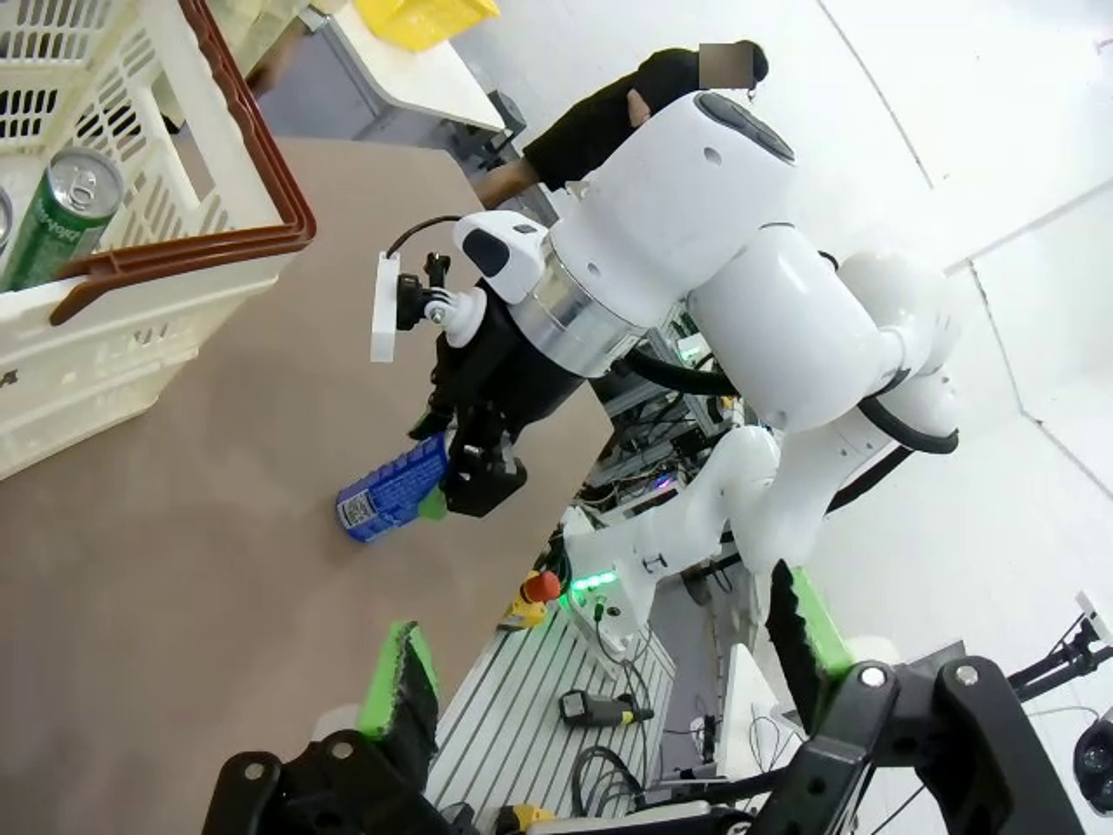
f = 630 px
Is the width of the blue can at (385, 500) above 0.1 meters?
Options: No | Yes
No
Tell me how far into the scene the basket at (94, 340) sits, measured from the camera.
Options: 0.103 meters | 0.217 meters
0.217 meters
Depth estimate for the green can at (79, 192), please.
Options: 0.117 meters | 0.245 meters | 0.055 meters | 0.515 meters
0.245 meters
